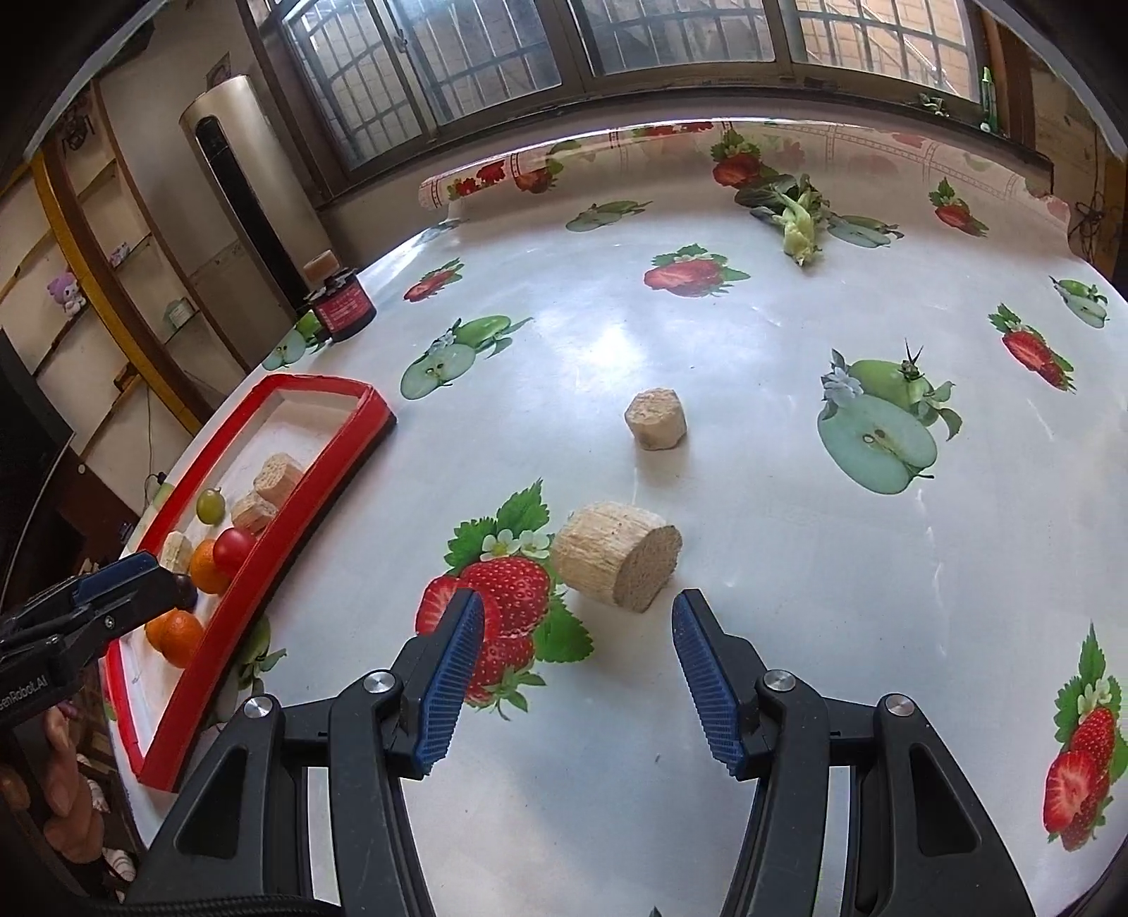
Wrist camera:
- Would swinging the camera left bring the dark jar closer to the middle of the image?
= yes
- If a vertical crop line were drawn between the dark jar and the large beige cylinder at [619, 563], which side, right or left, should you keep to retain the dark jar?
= left
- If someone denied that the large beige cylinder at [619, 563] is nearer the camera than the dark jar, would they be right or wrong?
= wrong
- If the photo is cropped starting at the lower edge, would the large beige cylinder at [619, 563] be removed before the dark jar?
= yes
